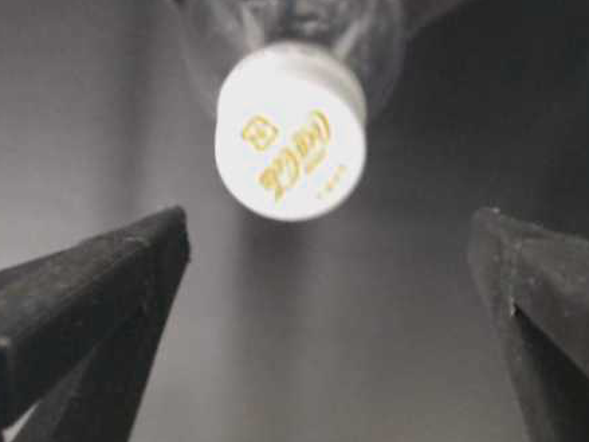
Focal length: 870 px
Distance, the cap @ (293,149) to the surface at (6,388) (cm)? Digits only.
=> 9.4
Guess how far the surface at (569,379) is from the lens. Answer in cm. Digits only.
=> 12.4
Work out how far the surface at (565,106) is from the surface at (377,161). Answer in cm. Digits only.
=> 8.5
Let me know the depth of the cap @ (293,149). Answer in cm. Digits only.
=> 17.4
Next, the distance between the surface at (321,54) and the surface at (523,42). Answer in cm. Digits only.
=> 20.5
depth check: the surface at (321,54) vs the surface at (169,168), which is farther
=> surface at (169,168)
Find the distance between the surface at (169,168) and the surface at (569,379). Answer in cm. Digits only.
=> 28.6
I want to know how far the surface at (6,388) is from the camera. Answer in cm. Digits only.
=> 9.0
